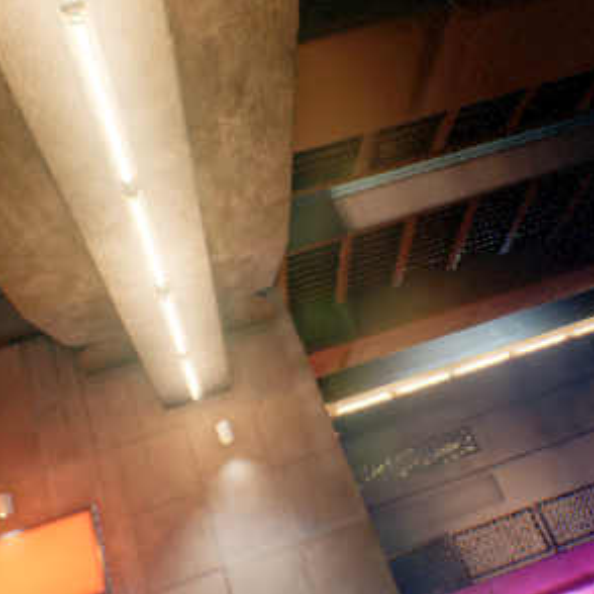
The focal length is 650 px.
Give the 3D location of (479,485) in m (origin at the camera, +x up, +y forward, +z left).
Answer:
(-10.87, 38.42, -10.39)

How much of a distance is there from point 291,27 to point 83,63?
2.41 m

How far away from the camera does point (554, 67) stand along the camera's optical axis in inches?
419

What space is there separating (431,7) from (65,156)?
5260 millimetres

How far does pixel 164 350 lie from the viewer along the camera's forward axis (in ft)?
36.7

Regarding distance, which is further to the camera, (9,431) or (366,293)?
(366,293)

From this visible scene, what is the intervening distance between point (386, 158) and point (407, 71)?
190 inches

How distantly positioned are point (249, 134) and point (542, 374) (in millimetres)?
37455

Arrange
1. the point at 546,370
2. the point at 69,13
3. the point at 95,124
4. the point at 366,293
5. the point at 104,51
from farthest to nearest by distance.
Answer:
the point at 546,370 → the point at 366,293 → the point at 95,124 → the point at 104,51 → the point at 69,13

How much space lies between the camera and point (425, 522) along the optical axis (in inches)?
1472

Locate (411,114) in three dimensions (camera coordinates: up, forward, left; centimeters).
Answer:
(290, 1033, -176)

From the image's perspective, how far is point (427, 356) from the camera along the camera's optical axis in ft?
79.9

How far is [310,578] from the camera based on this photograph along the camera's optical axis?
12.5 meters

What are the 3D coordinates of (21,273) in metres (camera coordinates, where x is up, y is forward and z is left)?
(0.33, 8.84, 3.91)

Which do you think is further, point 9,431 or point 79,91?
point 9,431

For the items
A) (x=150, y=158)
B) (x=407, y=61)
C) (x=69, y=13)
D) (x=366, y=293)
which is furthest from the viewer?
(x=366, y=293)

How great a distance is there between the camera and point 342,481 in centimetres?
1334

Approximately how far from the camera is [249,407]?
45.8ft

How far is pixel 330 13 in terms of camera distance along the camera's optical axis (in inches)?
336

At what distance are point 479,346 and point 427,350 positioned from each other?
1.95m

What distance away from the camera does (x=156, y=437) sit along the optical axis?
534 inches

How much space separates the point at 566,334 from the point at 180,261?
21041mm
